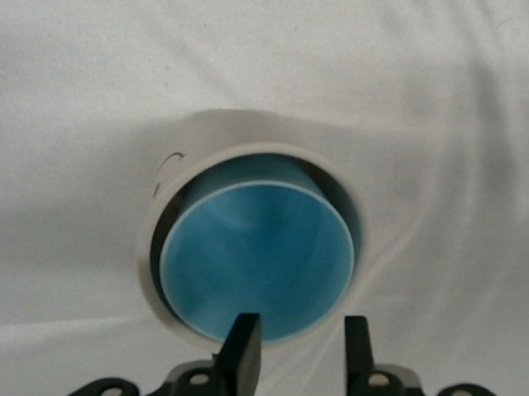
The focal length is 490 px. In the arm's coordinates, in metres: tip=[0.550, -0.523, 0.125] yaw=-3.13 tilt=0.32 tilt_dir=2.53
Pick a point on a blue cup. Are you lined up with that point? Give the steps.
Blue cup: pixel (257, 242)
Where the gripper would land: (262, 242)
Error right in the picture ≈ -0.002 m
Error up in the picture ≈ -0.001 m
Picture right, in the arm's axes = (cos(yaw), sin(yaw)) = (cos(-3.13), sin(-3.13)) = (-1.000, -0.012)
Picture up, in the arm's axes = (-sin(yaw), cos(yaw)) = (0.012, -1.000)
Move = error right · picture right + error up · picture up = -0.002 · (-1.000, -0.012) + (-0.001) · (0.012, -1.000) = (0.002, 0.001) m
Target = tip + move = (0.550, -0.523) + (0.002, 0.001) = (0.552, -0.522) m
Length of the move = √(0.002² + 0.001²) = 0.002 m
Lined up (within 0.02 m)? 0.002 < 0.02, so yes
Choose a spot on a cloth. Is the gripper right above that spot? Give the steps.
Cloth: pixel (497, 41)
Where the gripper would land: (262, 242)
Error right in the picture ≈ 0.149 m
Error up in the picture ≈ 0.099 m
Picture right, in the arm's axes = (cos(yaw), sin(yaw)) = (cos(-3.13), sin(-3.13)) = (-1.000, -0.012)
Picture up, in the arm's axes = (-sin(yaw), cos(yaw)) = (0.012, -1.000)
Move = error right · picture right + error up · picture up = 0.149 · (-1.000, -0.012) + 0.099 · (0.012, -1.000) = (-0.148, -0.101) m
Target = tip + move = (0.550, -0.523) + (-0.148, -0.101) = (0.402, -0.624) m
Length of the move = √((-0.148)² + (-0.101)²) = 0.179 m
Lined up (within 0.02 m)? 0.179 ≥ 0.02, so no
